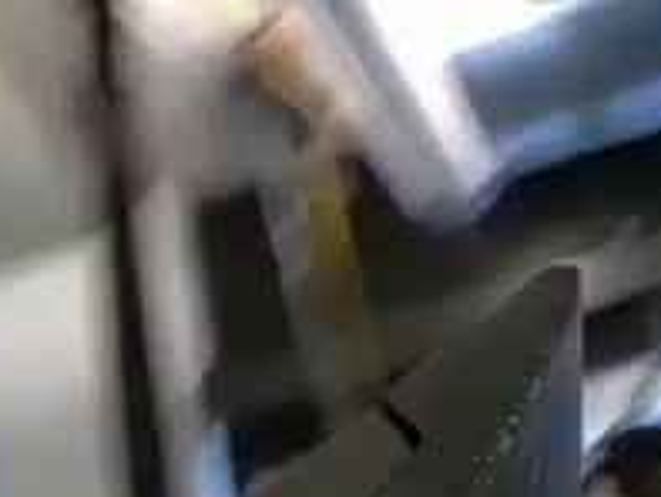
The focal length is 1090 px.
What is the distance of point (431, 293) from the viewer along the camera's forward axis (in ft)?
10.148

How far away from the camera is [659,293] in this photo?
2945 mm

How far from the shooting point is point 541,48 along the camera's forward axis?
7.683ft

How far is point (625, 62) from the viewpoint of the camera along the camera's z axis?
2439 mm

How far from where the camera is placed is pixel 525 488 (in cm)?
7.1

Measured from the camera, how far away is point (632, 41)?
7.774 feet

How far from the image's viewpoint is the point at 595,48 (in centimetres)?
237.1

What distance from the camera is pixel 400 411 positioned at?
0.248ft

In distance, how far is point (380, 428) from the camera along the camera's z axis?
0.074 meters
